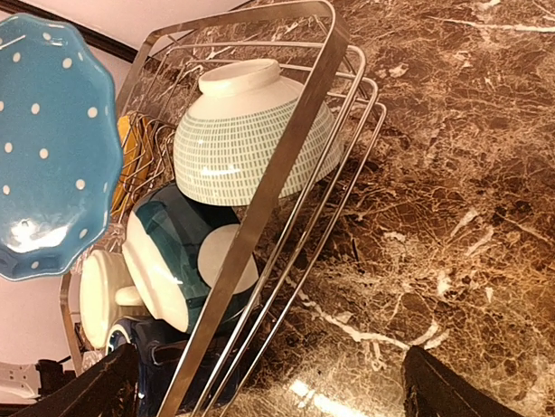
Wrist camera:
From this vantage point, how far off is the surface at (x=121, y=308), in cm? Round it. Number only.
24
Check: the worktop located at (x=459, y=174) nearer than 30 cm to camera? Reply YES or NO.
YES.
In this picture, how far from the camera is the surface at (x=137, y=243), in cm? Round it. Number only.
17
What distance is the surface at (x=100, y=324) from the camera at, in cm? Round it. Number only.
24
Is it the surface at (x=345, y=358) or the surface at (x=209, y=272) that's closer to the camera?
surface at (x=209, y=272)
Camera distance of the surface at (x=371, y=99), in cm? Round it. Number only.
21
